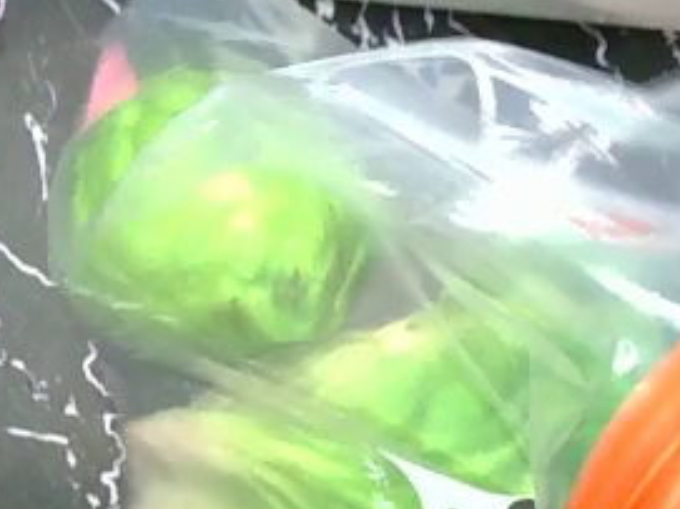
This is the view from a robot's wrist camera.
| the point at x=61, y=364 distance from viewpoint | 35.5 cm |
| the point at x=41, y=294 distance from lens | 36.0 cm |
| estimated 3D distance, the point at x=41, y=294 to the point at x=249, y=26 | 11.0 cm |
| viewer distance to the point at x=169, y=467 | 34.7 cm |
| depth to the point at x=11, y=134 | 37.0 cm |
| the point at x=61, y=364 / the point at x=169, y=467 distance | 4.5 cm |
